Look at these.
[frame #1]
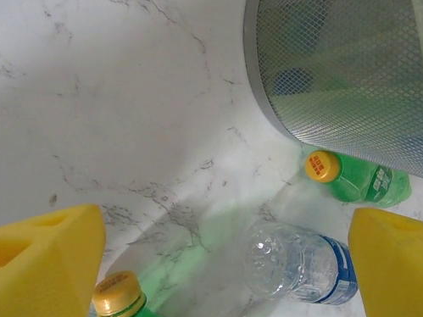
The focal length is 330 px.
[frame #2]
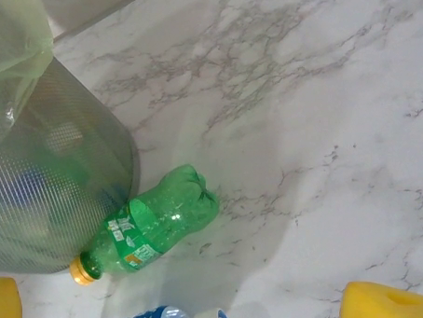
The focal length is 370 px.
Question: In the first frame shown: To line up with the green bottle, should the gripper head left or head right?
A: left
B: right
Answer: B

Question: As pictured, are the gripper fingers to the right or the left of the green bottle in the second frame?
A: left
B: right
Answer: B

